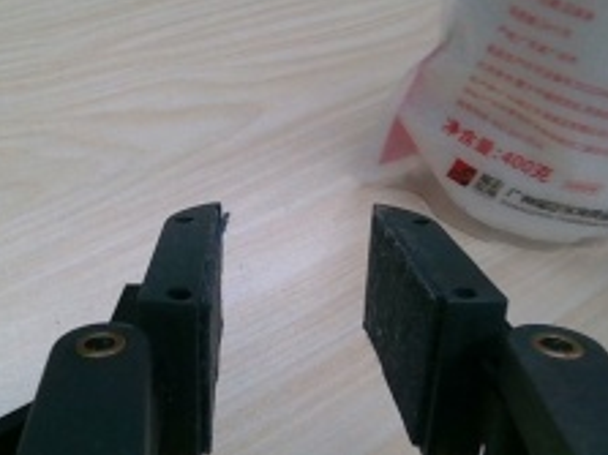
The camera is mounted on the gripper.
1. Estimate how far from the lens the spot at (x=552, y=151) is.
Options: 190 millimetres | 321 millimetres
190 millimetres
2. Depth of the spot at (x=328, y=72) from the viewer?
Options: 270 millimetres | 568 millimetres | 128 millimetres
270 millimetres
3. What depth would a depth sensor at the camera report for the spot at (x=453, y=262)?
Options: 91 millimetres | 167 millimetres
91 millimetres
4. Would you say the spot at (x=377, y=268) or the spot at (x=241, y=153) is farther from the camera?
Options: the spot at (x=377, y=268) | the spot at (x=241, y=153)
the spot at (x=241, y=153)
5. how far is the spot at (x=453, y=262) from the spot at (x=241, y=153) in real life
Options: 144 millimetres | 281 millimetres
144 millimetres
